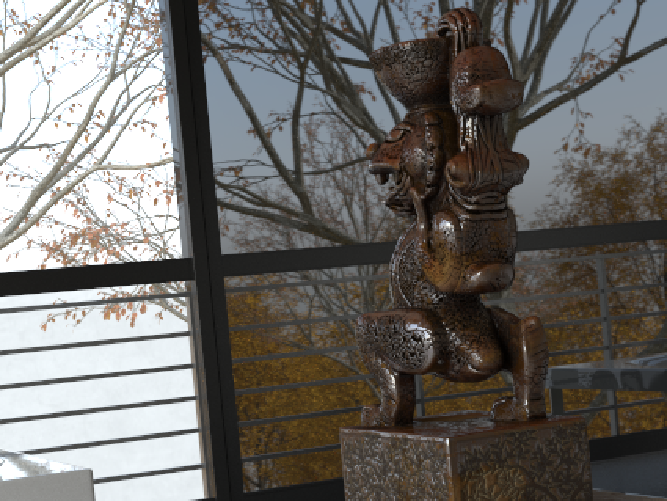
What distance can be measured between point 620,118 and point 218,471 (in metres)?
2.75

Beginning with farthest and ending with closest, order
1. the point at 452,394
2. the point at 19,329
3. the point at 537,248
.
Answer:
the point at 19,329 → the point at 452,394 → the point at 537,248

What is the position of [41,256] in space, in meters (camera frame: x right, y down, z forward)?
(-1.52, 0.03, 7.16)

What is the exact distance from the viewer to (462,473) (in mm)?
970

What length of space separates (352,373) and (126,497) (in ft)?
9.71

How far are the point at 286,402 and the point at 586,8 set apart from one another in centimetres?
212

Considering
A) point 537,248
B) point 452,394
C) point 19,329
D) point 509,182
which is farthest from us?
point 19,329

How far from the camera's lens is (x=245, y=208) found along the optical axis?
208 inches

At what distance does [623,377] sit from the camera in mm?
3418

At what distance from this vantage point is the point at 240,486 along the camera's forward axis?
216 inches

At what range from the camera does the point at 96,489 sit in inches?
280

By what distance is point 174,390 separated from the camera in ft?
24.7

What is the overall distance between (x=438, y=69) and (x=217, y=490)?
15.4 feet

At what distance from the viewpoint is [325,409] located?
4.80m

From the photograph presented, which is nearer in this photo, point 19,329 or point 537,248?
point 537,248

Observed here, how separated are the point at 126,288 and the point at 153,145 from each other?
85cm

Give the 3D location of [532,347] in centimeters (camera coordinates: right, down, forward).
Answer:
(14, 7, 102)

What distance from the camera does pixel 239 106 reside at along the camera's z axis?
5.26 m

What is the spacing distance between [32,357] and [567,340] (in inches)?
160

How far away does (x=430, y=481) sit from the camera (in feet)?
3.24

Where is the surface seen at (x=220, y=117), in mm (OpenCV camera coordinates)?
(-440, -515, 5419)

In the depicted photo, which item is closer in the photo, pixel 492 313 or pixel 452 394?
pixel 492 313
